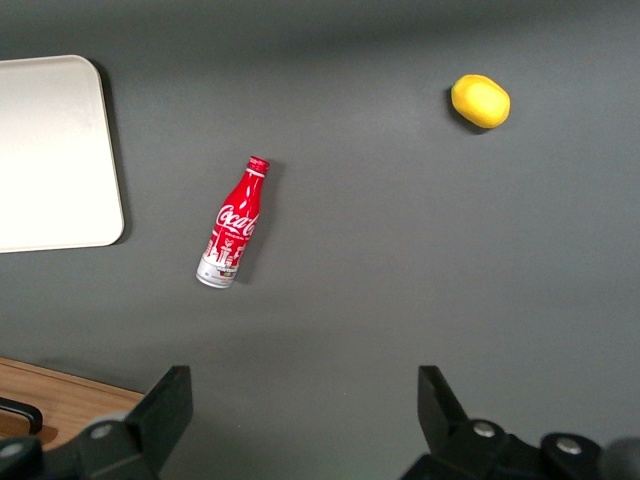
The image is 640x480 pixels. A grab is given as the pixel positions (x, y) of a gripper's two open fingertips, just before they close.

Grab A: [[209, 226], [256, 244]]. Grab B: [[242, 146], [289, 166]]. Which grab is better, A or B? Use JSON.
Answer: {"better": "A", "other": "off_balance"}

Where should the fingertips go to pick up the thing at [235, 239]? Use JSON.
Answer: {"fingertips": [[215, 211], [261, 232]]}

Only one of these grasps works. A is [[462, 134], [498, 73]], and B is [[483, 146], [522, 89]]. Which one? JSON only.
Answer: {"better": "A", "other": "slips"}

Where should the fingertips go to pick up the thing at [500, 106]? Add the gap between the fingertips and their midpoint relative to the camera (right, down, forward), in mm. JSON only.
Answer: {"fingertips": [[461, 126], [494, 78]], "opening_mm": 75, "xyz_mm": [207, -185, 516]}

